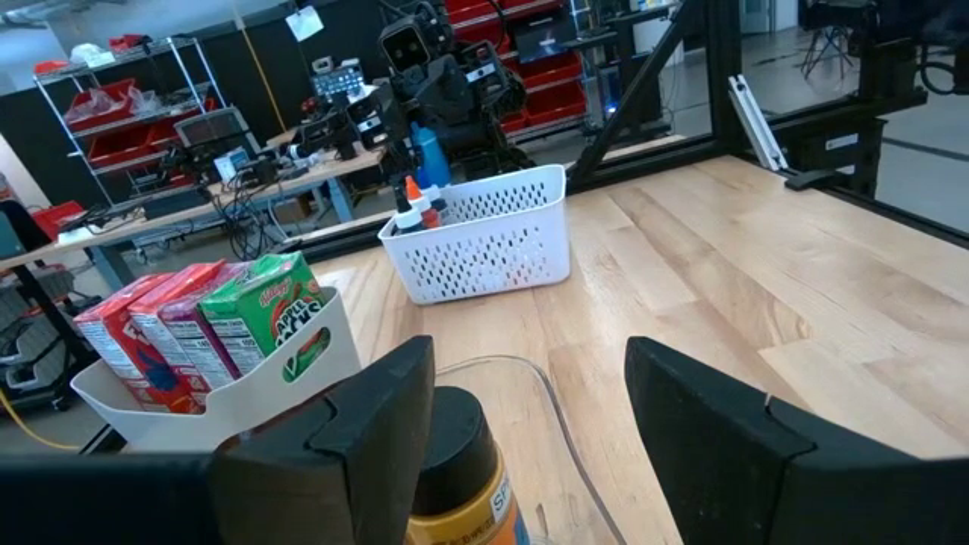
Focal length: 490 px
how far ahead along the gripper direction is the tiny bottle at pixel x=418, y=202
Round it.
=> about 43cm
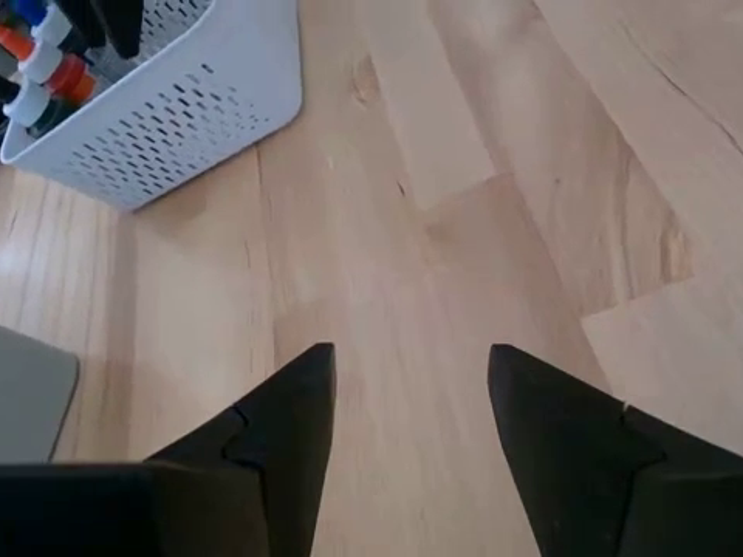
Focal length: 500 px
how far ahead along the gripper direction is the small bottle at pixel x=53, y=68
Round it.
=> about 27cm
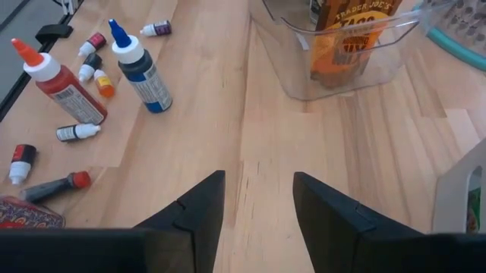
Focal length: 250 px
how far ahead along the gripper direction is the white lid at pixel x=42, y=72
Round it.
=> about 15cm
